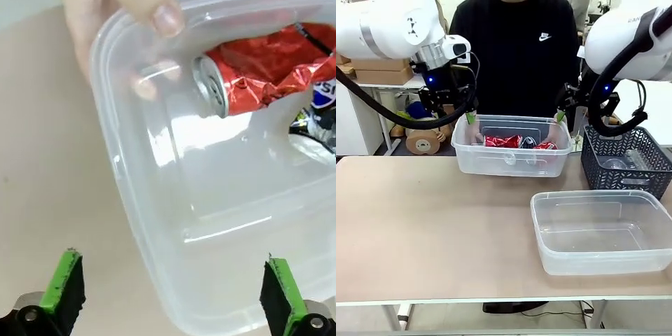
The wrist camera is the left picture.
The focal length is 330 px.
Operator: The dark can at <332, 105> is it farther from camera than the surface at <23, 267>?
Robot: No
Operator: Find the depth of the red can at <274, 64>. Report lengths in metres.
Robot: Around 0.228 m
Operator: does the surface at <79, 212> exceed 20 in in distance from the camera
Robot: No
